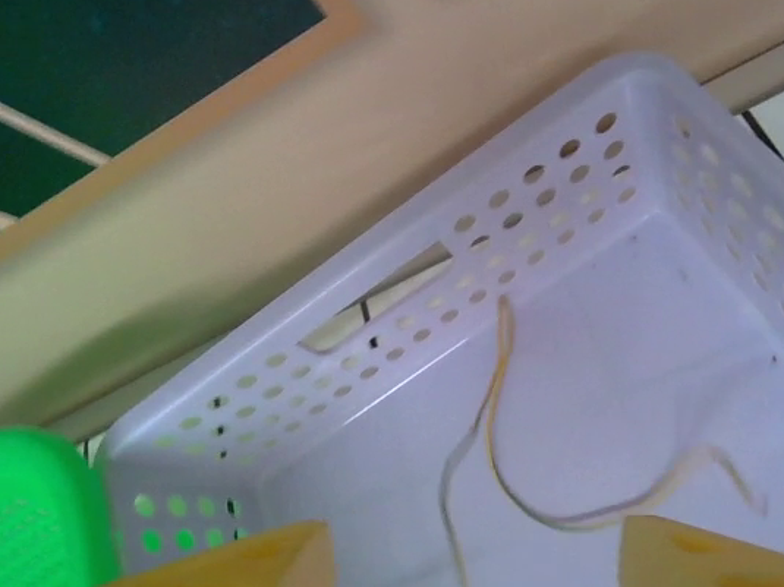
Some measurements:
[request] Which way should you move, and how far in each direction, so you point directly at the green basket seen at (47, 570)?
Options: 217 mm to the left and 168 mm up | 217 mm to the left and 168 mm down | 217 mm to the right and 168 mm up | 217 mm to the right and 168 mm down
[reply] 217 mm to the left and 168 mm down
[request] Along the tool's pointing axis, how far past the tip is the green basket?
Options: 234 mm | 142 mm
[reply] 142 mm
